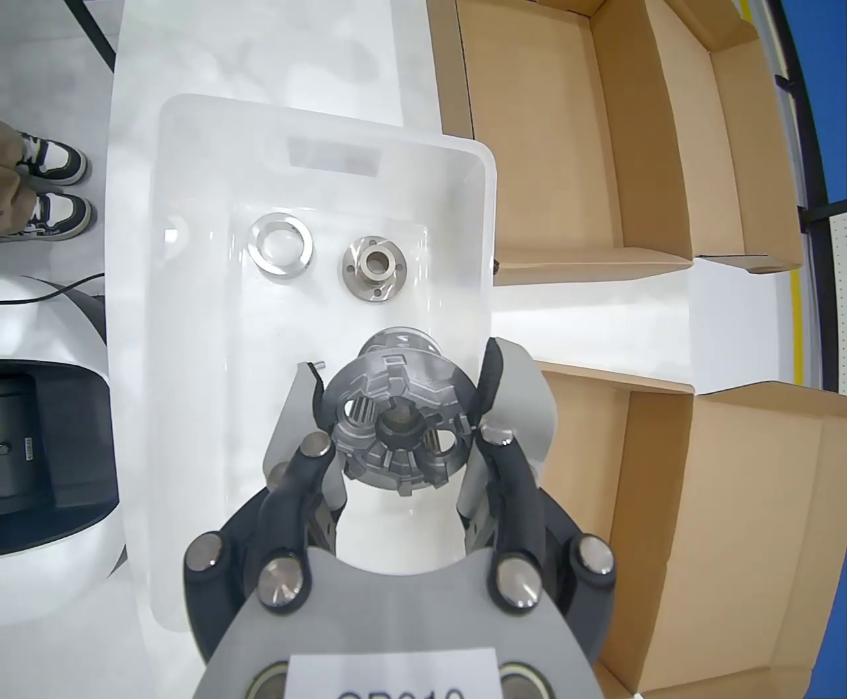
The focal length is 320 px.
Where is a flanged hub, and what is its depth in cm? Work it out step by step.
Position in the image: (376, 263)
Edge pixels: (374, 235), (374, 302)
Apparent span = 302 - 235 = 67 px
True span: about 5.9 cm
Distance from the camera = focal length * true span / apparent span = 320 * 5.9 / 67 = 28.2 cm
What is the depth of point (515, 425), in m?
0.096
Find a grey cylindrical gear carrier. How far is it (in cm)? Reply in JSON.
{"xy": [400, 424], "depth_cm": 11.6}
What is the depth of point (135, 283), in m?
0.238
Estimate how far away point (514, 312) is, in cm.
31.7
